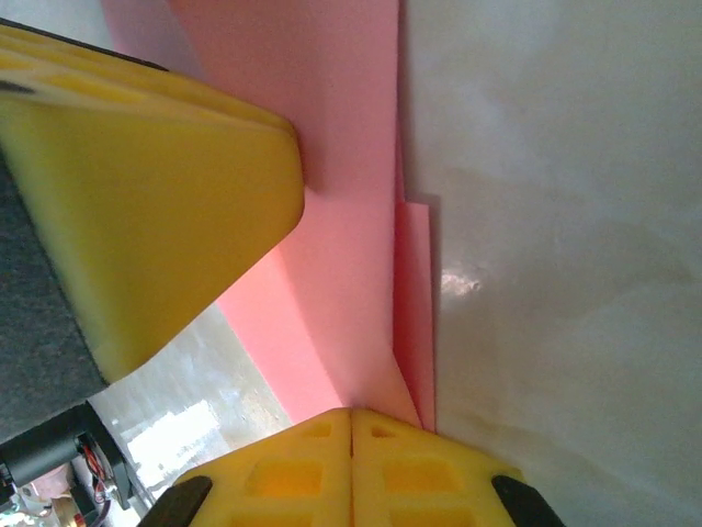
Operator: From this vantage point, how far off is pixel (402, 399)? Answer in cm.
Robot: 8.0 cm.
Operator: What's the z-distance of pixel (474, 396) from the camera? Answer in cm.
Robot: 6.9 cm.
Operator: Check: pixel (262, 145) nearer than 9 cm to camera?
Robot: Yes.
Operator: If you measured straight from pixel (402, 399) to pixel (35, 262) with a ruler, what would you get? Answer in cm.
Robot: 6.1 cm.
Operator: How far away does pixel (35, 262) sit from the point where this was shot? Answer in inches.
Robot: 1.8 in.
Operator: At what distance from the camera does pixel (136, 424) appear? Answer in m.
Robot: 0.263 m.
